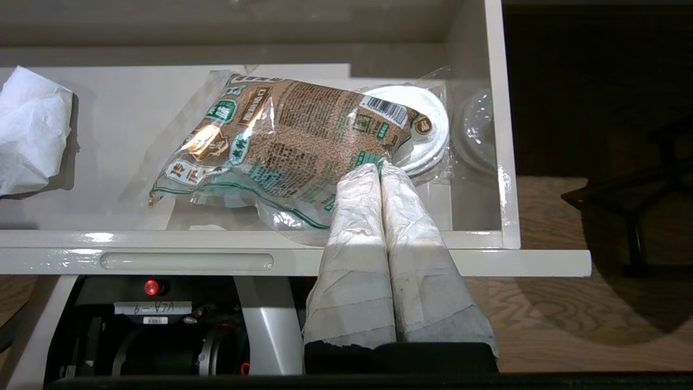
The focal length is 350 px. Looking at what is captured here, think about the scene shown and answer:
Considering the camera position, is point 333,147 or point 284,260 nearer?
point 284,260

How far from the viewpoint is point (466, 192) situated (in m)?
0.300

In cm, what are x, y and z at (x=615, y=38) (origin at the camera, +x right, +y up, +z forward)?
(67.1, 39.8, 87.1)

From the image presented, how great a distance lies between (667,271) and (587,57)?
52.2 cm

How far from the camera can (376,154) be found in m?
0.261

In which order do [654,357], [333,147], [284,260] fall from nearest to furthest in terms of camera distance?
[284,260] < [333,147] < [654,357]

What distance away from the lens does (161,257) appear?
7.76 inches

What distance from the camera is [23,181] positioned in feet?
0.991

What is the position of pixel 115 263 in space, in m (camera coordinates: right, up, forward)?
(-0.130, -0.037, 0.196)

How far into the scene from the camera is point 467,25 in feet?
0.995

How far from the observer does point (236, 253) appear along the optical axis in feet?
0.636

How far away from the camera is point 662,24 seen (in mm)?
878

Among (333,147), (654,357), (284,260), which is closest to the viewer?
(284,260)

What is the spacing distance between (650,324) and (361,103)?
894mm

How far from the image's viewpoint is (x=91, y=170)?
1.072 ft

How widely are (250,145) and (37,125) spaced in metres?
0.192

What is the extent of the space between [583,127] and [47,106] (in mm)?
978

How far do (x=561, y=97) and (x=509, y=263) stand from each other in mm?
827

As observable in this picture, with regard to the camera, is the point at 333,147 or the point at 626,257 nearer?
the point at 333,147

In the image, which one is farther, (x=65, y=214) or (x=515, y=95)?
(x=515, y=95)

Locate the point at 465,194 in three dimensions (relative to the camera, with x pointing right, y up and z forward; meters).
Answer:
(0.101, 0.003, 0.302)

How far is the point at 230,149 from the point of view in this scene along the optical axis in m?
0.266

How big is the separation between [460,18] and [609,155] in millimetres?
716
